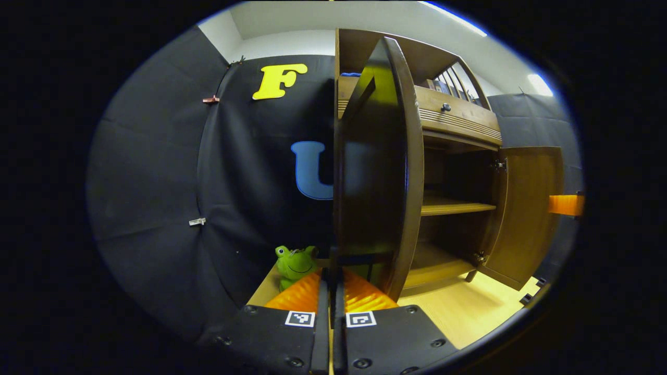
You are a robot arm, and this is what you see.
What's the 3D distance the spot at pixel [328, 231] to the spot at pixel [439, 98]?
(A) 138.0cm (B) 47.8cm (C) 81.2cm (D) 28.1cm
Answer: (C)
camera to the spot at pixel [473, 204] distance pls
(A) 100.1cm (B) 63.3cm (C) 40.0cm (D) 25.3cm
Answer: (C)
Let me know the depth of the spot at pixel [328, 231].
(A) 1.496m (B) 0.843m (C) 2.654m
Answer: (B)
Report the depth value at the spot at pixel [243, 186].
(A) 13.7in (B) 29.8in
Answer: (B)
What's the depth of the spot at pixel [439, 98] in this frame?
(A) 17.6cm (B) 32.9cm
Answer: (B)
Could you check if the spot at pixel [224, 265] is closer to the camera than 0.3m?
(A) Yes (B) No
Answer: (B)
